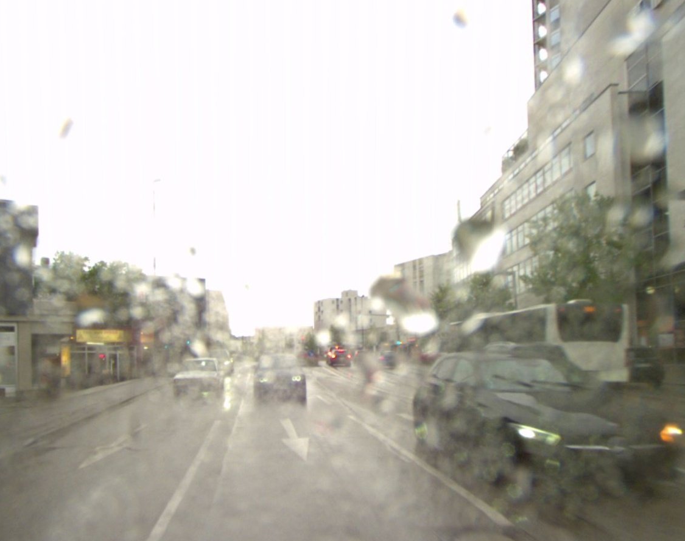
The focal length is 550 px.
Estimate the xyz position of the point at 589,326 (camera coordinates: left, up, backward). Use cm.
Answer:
(-728, -183, -1761)

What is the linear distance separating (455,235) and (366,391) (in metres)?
62.2

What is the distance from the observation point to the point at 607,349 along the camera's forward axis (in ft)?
57.4

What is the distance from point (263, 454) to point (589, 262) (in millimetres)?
30056

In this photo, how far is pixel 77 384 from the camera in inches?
1297

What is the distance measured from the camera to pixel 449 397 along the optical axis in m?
6.88

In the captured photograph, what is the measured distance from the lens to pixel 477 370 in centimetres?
720

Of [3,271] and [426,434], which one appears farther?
[3,271]

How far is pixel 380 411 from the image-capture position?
13.3 m

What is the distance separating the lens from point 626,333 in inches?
690

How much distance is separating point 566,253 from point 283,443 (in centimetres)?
2842

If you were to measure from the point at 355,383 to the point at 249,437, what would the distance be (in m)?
13.1

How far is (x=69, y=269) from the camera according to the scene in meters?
71.9

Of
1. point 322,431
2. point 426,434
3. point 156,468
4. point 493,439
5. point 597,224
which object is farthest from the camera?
point 597,224

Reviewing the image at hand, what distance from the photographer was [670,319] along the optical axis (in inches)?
1405

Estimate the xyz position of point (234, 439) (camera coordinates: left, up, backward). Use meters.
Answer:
(2.03, -3.16, -9.84)

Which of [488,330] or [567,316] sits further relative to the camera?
[488,330]

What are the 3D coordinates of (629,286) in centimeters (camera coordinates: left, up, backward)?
(-1898, -150, -4020)

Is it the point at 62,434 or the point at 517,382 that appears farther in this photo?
the point at 62,434

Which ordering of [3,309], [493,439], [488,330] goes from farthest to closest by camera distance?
[488,330]
[3,309]
[493,439]

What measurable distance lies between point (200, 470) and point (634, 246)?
3377 centimetres

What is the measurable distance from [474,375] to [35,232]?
20669mm

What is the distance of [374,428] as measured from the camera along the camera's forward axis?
10.8m
